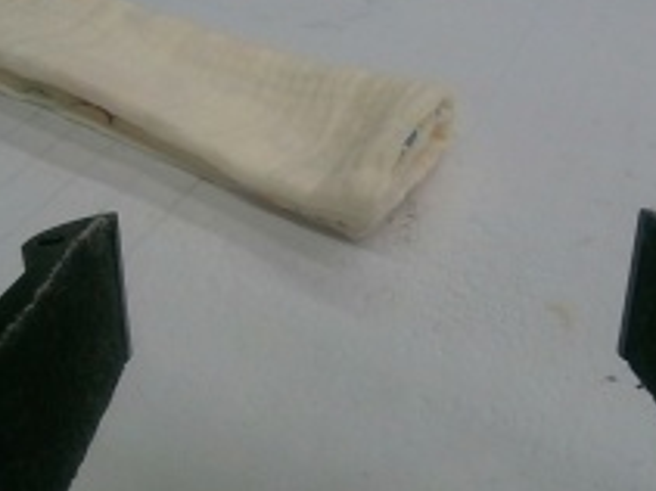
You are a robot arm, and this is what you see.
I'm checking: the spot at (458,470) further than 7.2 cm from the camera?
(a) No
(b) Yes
(b)
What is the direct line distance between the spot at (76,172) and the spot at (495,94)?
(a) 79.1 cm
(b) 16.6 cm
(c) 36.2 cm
(b)
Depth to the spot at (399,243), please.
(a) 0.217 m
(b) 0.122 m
(a)
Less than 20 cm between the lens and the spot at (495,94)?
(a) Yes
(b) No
(b)
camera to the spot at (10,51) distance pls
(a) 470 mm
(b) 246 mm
(b)
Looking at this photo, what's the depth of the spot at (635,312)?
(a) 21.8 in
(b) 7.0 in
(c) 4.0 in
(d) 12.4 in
(c)
